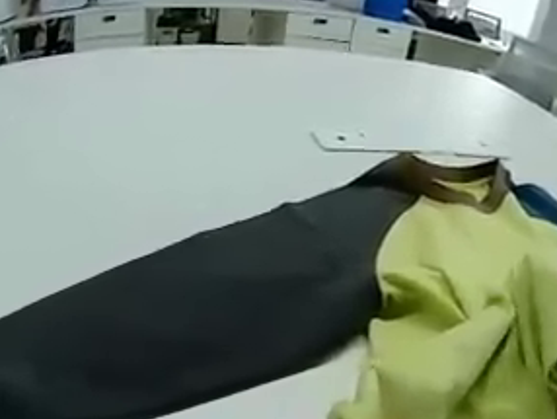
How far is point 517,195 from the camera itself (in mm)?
405

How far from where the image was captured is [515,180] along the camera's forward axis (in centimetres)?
46.4

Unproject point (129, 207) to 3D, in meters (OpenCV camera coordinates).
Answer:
(-0.125, -0.004, 0.329)

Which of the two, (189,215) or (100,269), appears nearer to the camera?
(100,269)

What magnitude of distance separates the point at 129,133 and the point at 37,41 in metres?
2.859

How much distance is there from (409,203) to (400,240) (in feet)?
0.203

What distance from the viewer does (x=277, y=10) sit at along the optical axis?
2.155 metres

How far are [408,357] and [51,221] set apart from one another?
290 mm

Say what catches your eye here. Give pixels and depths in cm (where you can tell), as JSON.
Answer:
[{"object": "brown collar", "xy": [450, 178]}, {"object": "dark grey sleeve", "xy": [139, 342], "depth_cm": 21.3}, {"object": "white table", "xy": [2, 178], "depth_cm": 36.2}]

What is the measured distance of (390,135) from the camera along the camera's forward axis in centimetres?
51.7

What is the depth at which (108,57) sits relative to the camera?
31.45 inches

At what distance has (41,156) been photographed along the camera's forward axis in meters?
0.401

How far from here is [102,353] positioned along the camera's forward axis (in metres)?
0.204

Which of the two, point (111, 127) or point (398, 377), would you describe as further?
point (111, 127)

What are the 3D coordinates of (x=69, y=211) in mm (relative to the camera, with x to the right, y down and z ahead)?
(-180, -4, 320)

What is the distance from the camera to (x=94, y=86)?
618mm

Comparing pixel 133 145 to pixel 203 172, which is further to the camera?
pixel 133 145

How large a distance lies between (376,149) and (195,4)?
6.606ft
